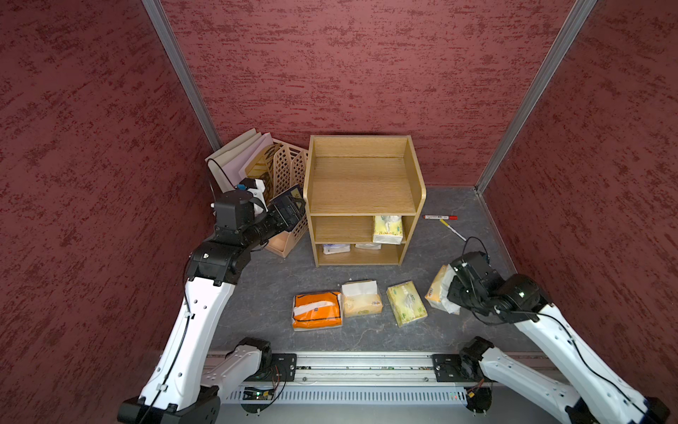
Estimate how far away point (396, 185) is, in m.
0.790
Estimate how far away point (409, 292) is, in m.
0.849
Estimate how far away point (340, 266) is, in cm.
96.9
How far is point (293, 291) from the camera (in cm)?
91.0
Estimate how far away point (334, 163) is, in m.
0.858
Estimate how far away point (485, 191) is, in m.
1.253
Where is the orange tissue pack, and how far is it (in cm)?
(320, 310), 79.7 cm
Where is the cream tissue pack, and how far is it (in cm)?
(362, 298), 83.8 cm
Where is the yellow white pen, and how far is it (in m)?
(443, 222), 1.100 m
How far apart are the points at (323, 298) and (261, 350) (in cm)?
22.9
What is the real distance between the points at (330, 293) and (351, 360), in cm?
20.5
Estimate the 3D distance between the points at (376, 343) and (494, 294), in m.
0.453
